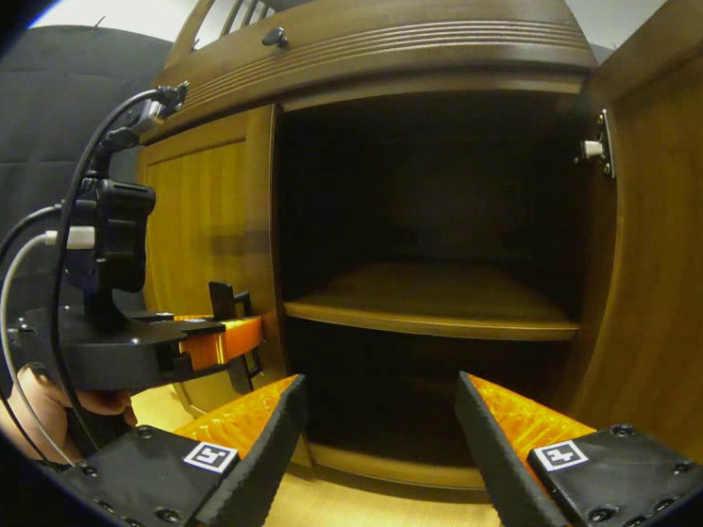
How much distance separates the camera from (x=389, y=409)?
0.477 meters

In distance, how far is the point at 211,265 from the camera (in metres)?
0.317

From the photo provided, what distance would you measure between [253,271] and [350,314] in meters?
0.108

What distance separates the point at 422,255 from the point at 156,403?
0.711 metres

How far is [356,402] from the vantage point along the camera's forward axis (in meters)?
0.504

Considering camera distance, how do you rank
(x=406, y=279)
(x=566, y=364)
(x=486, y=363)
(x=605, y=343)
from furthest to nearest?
(x=486, y=363) → (x=406, y=279) → (x=566, y=364) → (x=605, y=343)

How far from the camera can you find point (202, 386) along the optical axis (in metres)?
0.392

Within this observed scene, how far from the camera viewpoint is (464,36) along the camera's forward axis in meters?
0.168

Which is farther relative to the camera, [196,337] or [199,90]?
[199,90]

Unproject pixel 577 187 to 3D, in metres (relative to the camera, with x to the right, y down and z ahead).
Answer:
(0.206, -0.079, 0.211)

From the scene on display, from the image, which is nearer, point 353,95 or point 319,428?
point 353,95

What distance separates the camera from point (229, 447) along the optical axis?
80mm

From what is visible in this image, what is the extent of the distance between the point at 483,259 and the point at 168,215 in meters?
0.522

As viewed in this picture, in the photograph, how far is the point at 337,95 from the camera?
23.3 centimetres

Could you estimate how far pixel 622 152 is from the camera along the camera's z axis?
12.0 cm

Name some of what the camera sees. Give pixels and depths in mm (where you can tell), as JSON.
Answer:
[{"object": "shoe cabinet", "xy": [380, 9]}, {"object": "bare wooden shelf", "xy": [437, 303], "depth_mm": 284}]

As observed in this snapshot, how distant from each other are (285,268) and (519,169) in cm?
45.7

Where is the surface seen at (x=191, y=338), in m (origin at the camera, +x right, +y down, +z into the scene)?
(-0.114, 0.060, 0.185)
